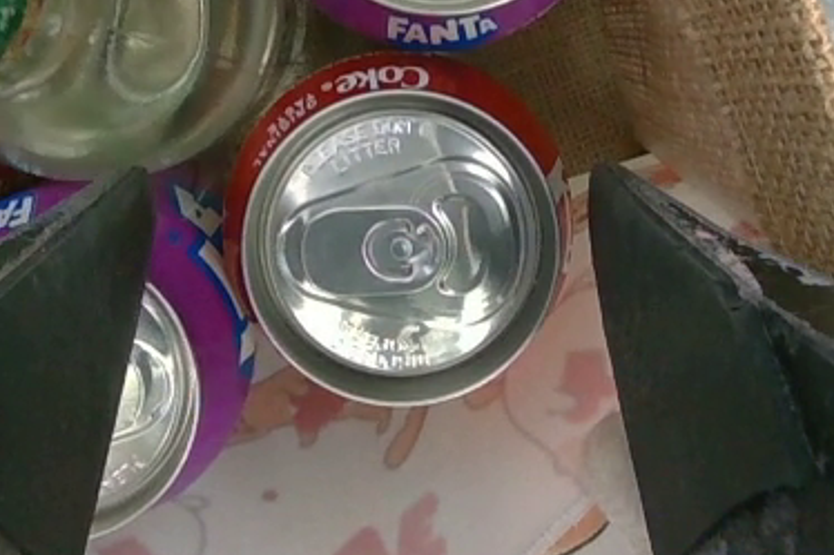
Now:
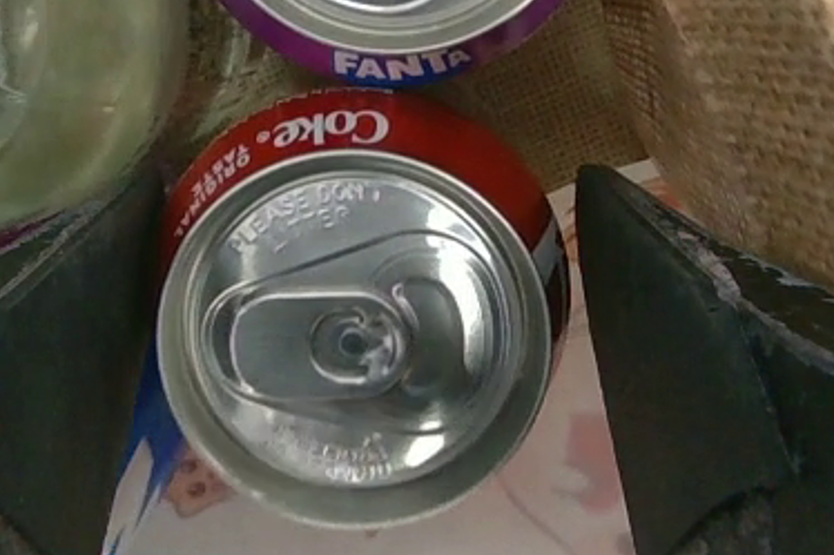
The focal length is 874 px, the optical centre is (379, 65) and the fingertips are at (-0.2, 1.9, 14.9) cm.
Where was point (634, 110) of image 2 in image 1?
[629, 91]
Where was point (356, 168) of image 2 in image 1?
[404, 108]
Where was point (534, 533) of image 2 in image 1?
[527, 446]
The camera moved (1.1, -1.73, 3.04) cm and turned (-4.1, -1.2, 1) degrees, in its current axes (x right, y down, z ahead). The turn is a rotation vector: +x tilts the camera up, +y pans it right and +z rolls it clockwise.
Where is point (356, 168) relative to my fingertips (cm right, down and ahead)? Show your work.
Same point in image 1: (404, 108)
Lens distortion: small
Corrected for the turn = (404, 108) rotated by (4.1, 1.2, -1) degrees = (423, 45)
Parallax in y = 45 - 168 = -123 px
Pixels from centre = 45 - 65 = -20 px
Depth = (focal length * move down - pixels from centre * move ahead) / parallax = (874 * (-1.73) - (-20) * 3.04) / (-123) = (-1512.02 - (-60.8)) / (-123) = -1451.22 / (-123) = 11.8 cm
Right of the camera = (x - centre x) * depth / focal length = (356 - 379) * 11.8 / 874 = -0.3 cm
Down from the camera = (y - centre y) * depth / focal length = (168 - 65) * 11.8 / 874 = 1.4 cm
Offset = (right, down, depth) - fingertips = (-0.3, 1.4, 11.8) - (-0.2, 1.9, 14.9) = (-0.1, -0.5, -3.1) cm
Would the fingertips close on that exact spot? no
